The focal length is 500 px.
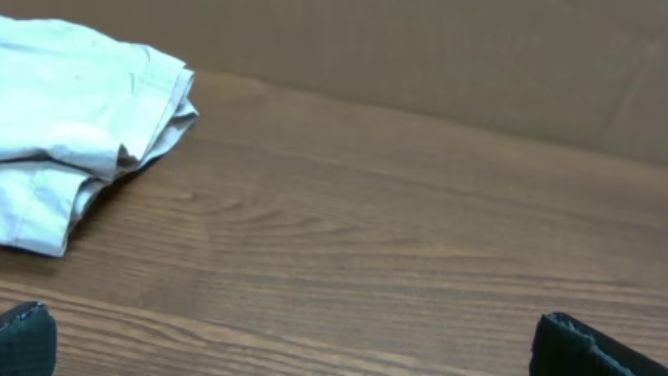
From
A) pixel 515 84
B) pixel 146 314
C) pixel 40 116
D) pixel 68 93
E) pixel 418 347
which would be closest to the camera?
pixel 146 314

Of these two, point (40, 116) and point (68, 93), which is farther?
point (68, 93)

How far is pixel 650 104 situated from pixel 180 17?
580 mm

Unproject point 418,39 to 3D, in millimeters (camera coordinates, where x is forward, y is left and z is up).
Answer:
(584, -98, 174)

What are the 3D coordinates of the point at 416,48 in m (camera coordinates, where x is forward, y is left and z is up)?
(0.590, -0.097, 0.164)

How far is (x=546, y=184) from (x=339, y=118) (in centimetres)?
23.4

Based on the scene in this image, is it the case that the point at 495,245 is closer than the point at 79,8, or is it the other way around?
the point at 495,245

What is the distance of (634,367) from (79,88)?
0.422 meters

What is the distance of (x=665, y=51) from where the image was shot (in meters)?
0.599

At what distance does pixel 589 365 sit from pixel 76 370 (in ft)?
0.823

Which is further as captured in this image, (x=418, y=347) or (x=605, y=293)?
(x=605, y=293)

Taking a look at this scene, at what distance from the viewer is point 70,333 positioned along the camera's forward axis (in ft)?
0.883

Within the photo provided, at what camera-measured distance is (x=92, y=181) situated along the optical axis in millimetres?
309

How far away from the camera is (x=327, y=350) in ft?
0.999

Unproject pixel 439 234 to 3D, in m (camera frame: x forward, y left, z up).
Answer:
(0.430, -0.087, -0.038)

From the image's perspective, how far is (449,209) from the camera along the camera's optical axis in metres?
0.466

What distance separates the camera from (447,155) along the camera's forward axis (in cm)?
55.5

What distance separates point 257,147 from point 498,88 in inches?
12.66

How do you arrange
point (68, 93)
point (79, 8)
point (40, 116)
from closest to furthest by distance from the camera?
point (40, 116)
point (68, 93)
point (79, 8)

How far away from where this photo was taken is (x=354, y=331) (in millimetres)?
322

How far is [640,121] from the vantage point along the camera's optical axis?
650 mm

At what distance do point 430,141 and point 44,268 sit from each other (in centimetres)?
41.1

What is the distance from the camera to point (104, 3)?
0.554 metres
